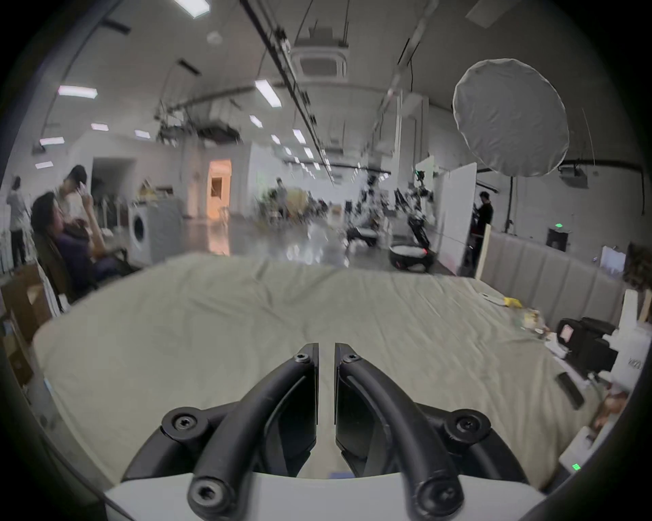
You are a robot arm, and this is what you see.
Camera distance of point 228,386?
[1] 0.29 metres [2] 0.56 metres
Answer: 1
Camera distance of point 428,109?
[1] 1.24 metres [2] 3.06 metres [3] 4.80 metres [4] 1.95 metres
Answer: 3
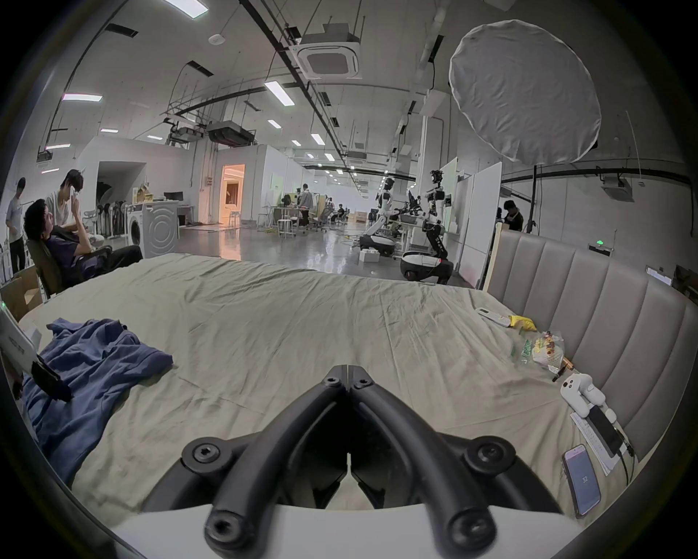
Camera distance of point 278,289?
[1] 0.71 metres [2] 0.44 metres
Answer: 1
Camera distance of point 274,345?
[1] 0.20 metres [2] 0.42 metres
Answer: 2
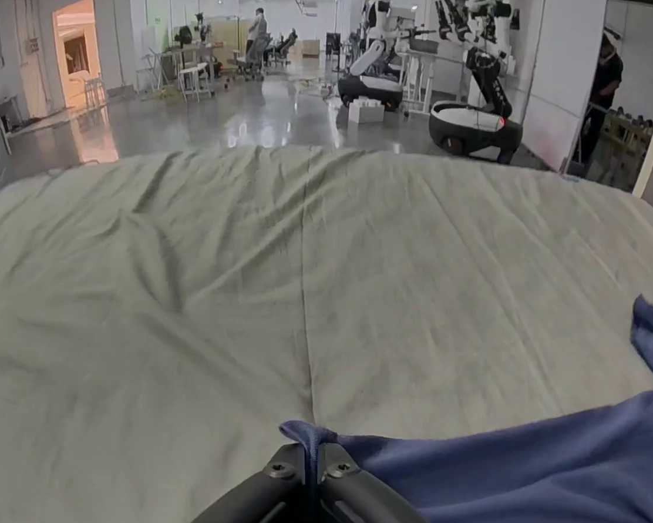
Camera distance of point 61,181?
[1] 0.36 metres [2] 0.59 metres
Answer: 2
Camera distance of point 361,374?
[1] 0.46 metres [2] 0.25 metres [3] 0.82 metres
Answer: 2
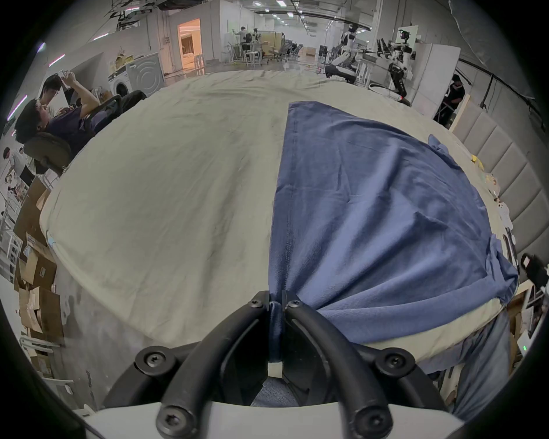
Camera distance of point 409,173?
[1] 0.14 metres [2] 0.24 metres
Answer: 2
Camera distance of point 325,89?
[1] 0.24 metres [2] 0.49 metres
Answer: 2
